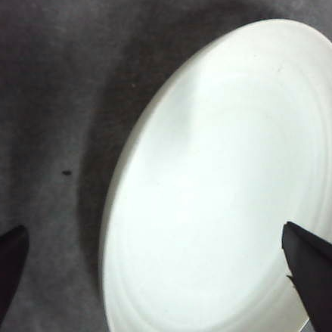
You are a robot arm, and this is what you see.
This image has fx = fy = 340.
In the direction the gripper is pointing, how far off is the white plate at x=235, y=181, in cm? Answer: Roughly 8.2cm ahead of the tips.
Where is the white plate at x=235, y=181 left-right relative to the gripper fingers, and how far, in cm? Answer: Approximately 4.6cm right.
